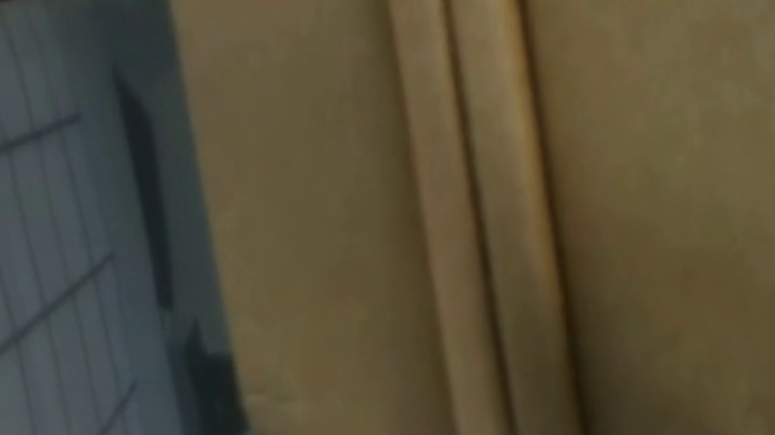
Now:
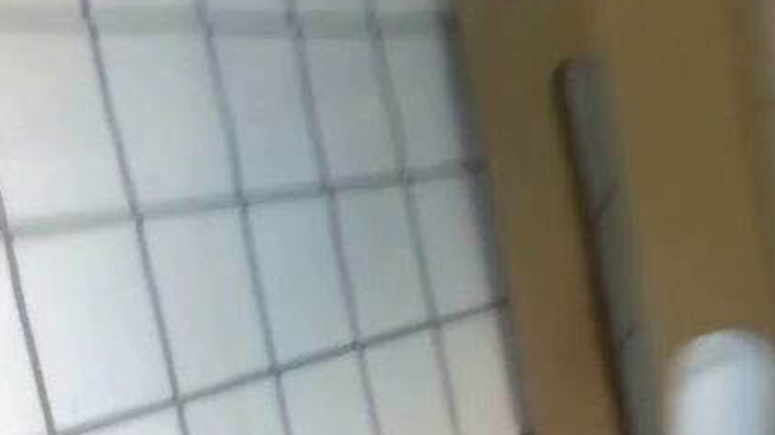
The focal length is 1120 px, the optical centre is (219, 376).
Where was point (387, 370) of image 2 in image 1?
out of view
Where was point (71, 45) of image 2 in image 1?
out of view
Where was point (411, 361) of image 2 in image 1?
out of view
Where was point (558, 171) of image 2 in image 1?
out of view
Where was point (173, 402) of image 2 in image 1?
out of view
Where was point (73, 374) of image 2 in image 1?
out of view
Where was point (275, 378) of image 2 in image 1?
out of view
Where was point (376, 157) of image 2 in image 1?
out of view
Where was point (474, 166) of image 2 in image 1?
out of view
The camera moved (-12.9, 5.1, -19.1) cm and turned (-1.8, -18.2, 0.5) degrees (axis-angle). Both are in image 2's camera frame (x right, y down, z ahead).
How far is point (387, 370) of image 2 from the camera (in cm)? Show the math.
Same point in image 1: out of view, so can't triangulate
Depth ~ 35.3 cm
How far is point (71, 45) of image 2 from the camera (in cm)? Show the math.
Same point in image 1: out of view, so can't triangulate
Depth ~ 28.1 cm
